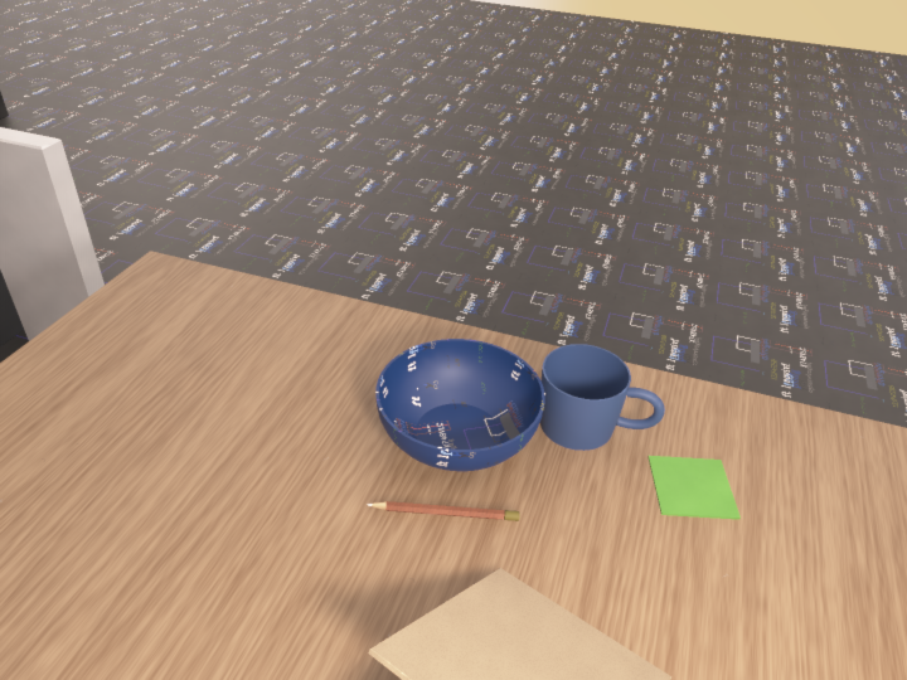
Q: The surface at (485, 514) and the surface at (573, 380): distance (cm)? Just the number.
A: 18.9
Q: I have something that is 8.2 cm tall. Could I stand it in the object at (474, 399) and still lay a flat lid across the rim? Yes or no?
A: No.
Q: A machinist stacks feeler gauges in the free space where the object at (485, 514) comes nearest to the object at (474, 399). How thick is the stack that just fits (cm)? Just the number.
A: 3.0
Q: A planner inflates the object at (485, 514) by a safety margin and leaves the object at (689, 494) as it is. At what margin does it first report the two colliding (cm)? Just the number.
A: 12.8
